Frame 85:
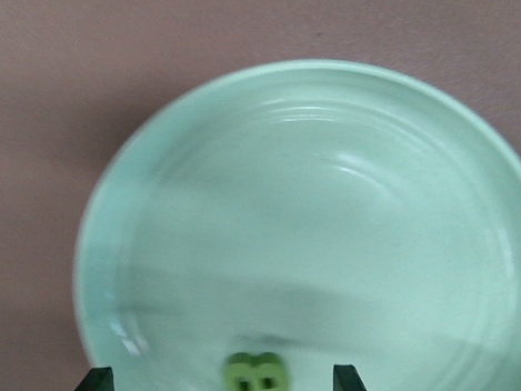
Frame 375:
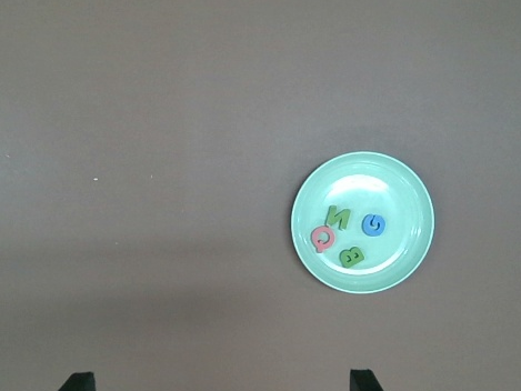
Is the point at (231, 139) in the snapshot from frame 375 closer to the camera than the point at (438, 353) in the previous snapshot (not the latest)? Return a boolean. False
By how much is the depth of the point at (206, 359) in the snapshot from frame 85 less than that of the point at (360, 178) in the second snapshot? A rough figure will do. 41 centimetres
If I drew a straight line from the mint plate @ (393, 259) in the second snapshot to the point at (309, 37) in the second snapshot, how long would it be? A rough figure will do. Approx. 34 centimetres
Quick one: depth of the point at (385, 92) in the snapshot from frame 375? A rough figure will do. Approx. 62 centimetres
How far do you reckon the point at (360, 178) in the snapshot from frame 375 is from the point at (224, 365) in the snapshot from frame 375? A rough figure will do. Approx. 34 centimetres
